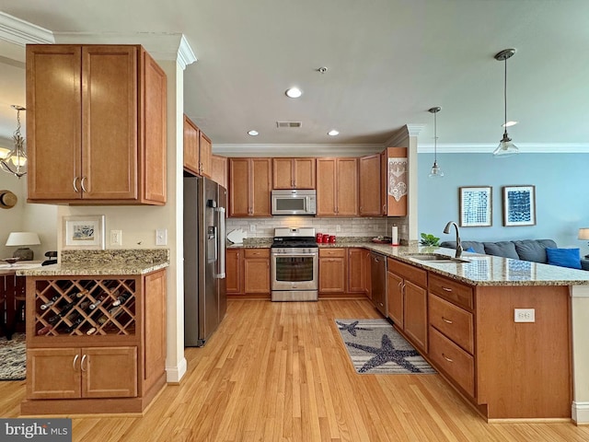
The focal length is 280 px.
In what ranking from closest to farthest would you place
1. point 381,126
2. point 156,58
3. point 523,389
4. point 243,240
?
1. point 523,389
2. point 156,58
3. point 381,126
4. point 243,240

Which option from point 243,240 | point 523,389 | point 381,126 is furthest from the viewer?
point 243,240

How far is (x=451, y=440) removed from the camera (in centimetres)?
156

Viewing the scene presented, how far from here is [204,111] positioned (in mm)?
3471

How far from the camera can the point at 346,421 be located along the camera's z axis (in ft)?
5.61

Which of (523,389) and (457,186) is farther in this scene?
(457,186)

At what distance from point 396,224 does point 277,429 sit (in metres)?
3.66

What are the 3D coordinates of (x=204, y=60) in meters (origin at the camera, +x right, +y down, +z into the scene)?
(-0.77, -1.38, 2.38)

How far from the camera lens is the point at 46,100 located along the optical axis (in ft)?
5.93

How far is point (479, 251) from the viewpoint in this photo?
454cm

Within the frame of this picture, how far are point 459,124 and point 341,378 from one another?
3.80 m

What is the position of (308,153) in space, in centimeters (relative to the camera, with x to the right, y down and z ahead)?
(26, -123, 502)

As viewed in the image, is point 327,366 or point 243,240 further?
point 243,240

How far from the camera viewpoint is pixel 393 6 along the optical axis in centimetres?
179

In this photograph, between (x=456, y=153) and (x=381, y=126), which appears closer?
(x=381, y=126)

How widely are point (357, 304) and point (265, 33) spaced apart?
362cm

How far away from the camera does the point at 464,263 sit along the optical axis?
7.95ft

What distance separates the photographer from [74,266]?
2023 mm

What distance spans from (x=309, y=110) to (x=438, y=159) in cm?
307

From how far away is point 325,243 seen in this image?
16.0ft

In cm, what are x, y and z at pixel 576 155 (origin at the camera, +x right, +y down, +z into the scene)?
(523, -122, 513)

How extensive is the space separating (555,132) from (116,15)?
19.4 feet

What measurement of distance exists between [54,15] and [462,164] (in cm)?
578
